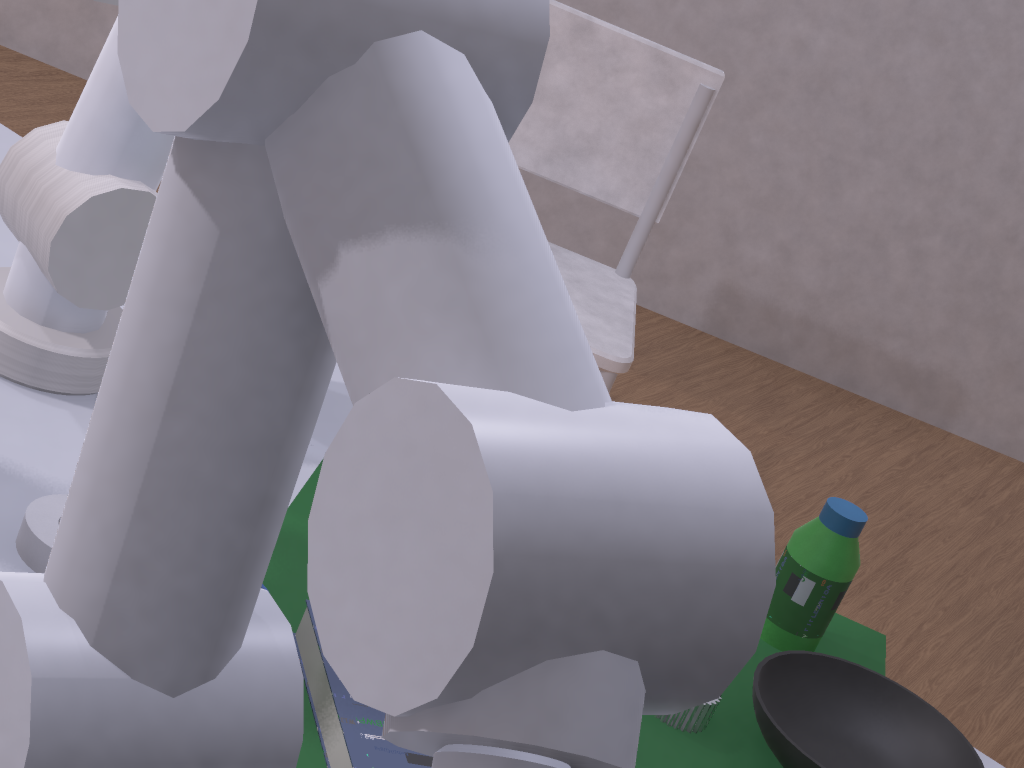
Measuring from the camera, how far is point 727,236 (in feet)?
15.80

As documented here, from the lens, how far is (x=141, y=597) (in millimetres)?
782

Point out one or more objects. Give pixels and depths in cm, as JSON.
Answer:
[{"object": "bottle", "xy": [814, 576], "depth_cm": 137.4}]

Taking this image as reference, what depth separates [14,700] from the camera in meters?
0.78

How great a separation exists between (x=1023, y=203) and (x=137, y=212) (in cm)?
374.1

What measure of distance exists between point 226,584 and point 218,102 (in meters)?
0.20

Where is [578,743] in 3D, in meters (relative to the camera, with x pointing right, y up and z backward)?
(0.021, -0.113, -0.647)

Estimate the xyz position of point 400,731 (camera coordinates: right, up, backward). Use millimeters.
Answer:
(-36, -112, -661)

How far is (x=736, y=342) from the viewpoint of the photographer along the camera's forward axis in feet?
16.11

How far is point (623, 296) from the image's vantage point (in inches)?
135.81

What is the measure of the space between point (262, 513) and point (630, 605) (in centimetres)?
18.8

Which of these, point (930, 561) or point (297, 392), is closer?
point (297, 392)

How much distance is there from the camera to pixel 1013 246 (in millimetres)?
4775

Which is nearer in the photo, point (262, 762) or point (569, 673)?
point (569, 673)

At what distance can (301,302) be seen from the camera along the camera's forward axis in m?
0.75

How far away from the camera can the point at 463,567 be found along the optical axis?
24.98 inches

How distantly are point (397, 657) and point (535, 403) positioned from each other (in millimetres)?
94

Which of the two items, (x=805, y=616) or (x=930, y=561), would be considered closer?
(x=805, y=616)
